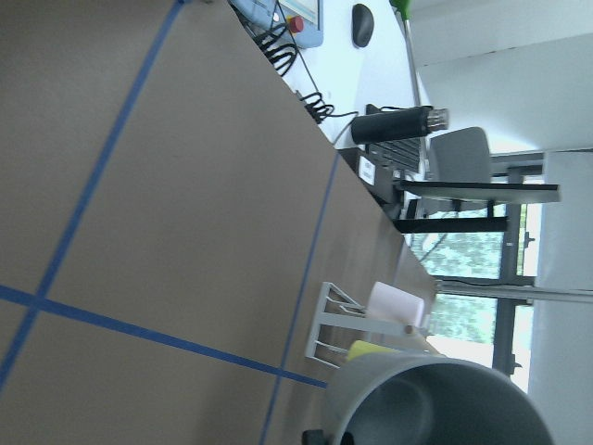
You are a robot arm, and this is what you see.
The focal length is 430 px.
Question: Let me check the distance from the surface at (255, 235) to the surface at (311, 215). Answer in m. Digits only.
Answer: 0.155

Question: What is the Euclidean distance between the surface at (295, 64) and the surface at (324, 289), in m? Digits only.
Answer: 0.449

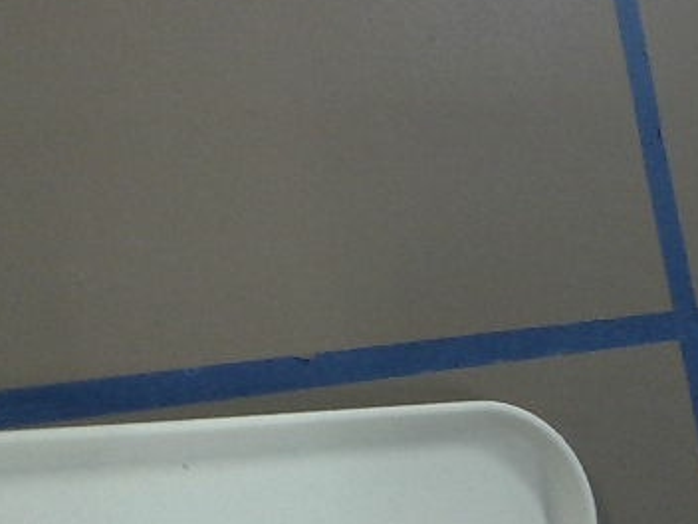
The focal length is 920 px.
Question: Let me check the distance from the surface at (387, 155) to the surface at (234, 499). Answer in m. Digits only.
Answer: 0.113

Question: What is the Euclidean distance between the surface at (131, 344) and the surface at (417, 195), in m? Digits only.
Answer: 0.097

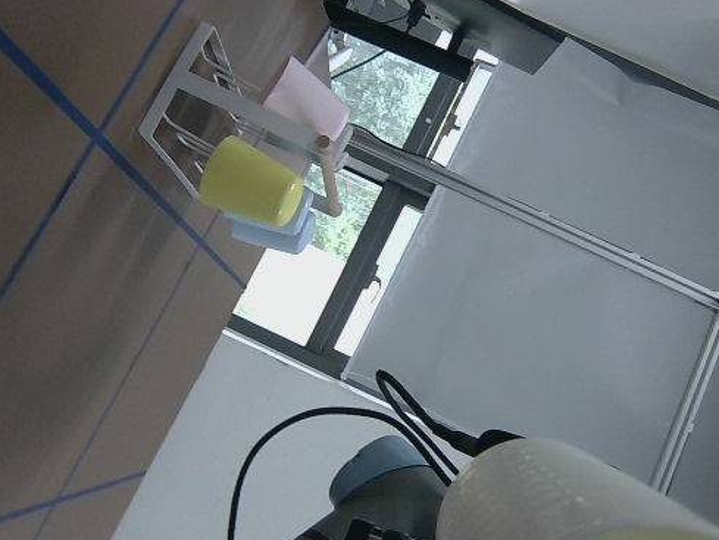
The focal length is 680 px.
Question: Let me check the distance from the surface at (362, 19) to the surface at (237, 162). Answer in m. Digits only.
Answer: 0.652

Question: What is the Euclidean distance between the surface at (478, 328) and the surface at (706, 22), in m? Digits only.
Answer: 1.414

